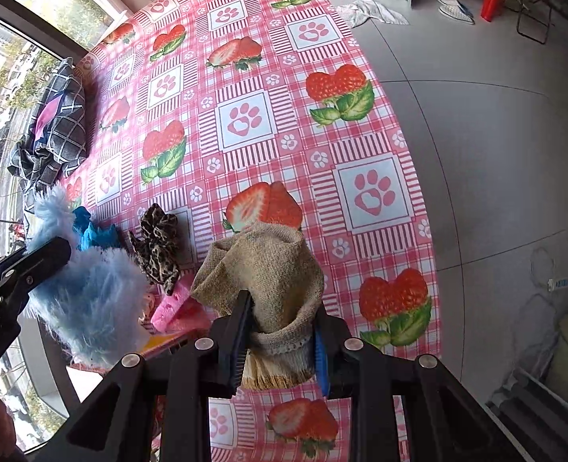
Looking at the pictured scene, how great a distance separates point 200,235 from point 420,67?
1134 millimetres

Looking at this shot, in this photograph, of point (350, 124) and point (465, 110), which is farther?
point (465, 110)

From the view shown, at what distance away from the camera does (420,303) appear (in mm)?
223

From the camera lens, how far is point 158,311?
0.768ft

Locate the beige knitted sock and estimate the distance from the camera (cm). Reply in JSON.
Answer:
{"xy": [269, 273], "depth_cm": 10.2}

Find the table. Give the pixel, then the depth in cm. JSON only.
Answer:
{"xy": [356, 140], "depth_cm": 24.9}

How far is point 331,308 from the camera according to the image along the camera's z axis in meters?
0.244

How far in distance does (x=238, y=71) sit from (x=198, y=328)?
1.130 feet

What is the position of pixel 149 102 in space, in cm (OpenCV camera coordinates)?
(-21.7, -21.0, 31.7)

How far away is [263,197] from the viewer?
267 millimetres

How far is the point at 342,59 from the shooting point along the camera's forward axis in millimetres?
254

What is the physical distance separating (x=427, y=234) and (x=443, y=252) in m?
0.661

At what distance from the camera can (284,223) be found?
0.259 metres

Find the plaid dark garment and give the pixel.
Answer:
(58, 129)

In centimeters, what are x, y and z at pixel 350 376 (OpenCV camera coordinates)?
(2.1, 4.5, 6.4)

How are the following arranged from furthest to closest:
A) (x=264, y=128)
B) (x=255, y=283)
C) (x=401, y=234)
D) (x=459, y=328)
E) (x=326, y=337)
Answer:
(x=459, y=328), (x=264, y=128), (x=401, y=234), (x=255, y=283), (x=326, y=337)

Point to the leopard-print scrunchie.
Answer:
(157, 240)

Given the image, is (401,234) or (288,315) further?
(401,234)

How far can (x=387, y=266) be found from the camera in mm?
235

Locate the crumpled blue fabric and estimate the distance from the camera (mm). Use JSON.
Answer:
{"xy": [94, 232], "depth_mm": 241}

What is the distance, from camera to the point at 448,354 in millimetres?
691

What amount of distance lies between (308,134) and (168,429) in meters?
0.278
